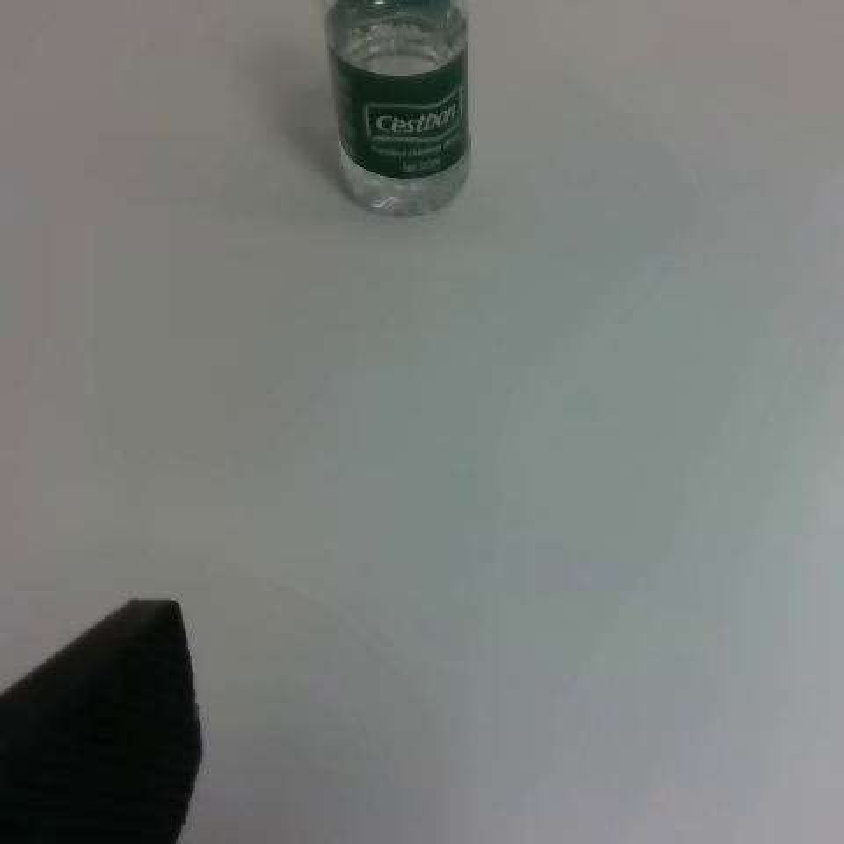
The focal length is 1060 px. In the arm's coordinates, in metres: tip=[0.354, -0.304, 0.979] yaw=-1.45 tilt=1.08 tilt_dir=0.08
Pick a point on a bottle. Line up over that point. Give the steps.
Bottle: at (401, 123)
Going straight down, the gripper lands: below the image
Error right in the image ~ -0.053 m
Error up in the image ~ 0.304 m
Image right, in the arm's axes = (cos(yaw), sin(yaw)) = (cos(-1.45), sin(-1.45)) = (0.121, -0.993)
Image up, in the arm's axes = (-sin(yaw), cos(yaw)) = (0.993, 0.121)
Move = error right * image right + error up * image up = -0.053 * (0.121, -0.993) + 0.304 * (0.993, 0.121) = (0.295, 0.089) m
Goal = tip + move = (0.354, -0.304) + (0.295, 0.089) = (0.649, -0.215) m
Length of the move = sqrt(0.295**2 + 0.089**2) = 0.308 m
Lined up to begin with (within 0.02 m)? 0.308 >= 0.02, so no
